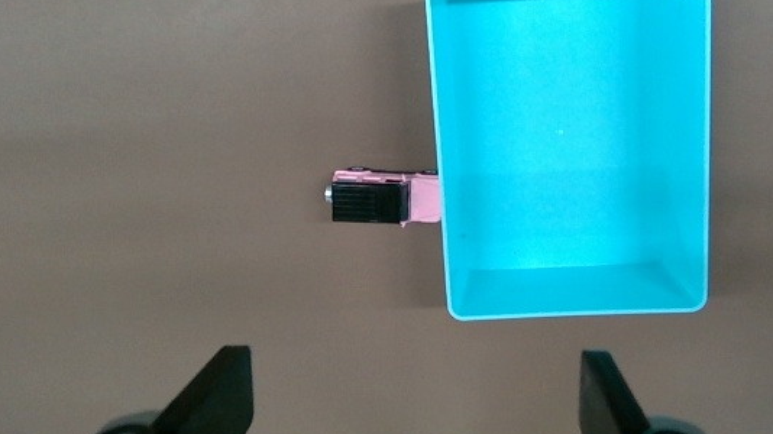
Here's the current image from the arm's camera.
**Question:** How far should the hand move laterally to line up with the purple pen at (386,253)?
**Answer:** Not in view.

